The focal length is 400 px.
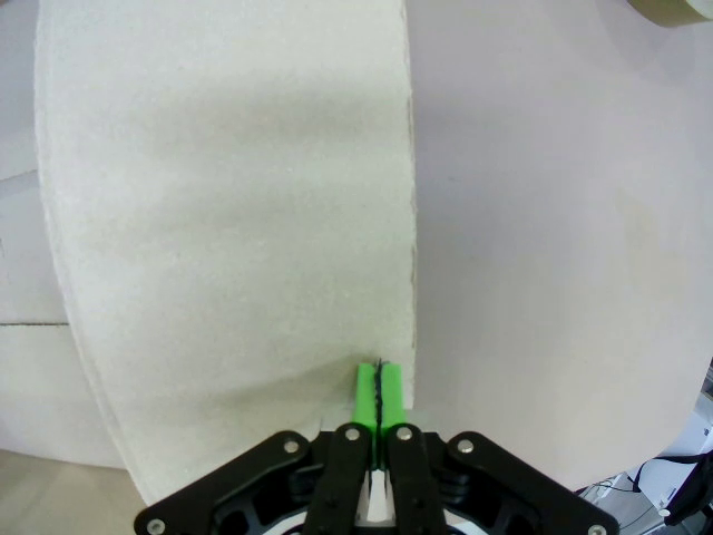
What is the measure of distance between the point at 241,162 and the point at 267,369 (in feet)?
0.247

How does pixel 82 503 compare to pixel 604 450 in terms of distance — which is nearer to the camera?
pixel 82 503

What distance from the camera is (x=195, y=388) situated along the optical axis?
138 millimetres

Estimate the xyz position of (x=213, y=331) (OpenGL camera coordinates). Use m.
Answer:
(-0.051, -0.019, -0.134)

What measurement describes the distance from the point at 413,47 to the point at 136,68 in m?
0.138

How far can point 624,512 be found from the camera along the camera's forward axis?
195.2cm

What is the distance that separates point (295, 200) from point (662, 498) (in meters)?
1.970

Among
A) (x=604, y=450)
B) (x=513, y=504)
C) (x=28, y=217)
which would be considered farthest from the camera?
(x=604, y=450)

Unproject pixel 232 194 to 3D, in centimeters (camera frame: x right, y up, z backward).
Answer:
(-4.0, 2.7, -12.3)

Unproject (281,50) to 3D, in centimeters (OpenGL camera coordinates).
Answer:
(-2.4, 7.3, -11.2)

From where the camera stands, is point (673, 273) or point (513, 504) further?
point (673, 273)

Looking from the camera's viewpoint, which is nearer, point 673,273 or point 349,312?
point 349,312

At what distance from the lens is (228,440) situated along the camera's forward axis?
14.8 cm

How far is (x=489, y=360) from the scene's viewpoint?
0.244 m

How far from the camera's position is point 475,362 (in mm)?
243

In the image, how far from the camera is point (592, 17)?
0.590 feet

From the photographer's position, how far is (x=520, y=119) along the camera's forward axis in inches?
7.80

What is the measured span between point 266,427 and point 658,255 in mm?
287

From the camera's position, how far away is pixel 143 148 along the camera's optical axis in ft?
0.358

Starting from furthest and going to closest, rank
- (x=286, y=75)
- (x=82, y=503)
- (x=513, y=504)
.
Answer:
(x=82, y=503) → (x=286, y=75) → (x=513, y=504)

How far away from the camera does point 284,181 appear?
0.413 feet

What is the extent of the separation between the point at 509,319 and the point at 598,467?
0.727 ft

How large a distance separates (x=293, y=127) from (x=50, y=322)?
210 mm
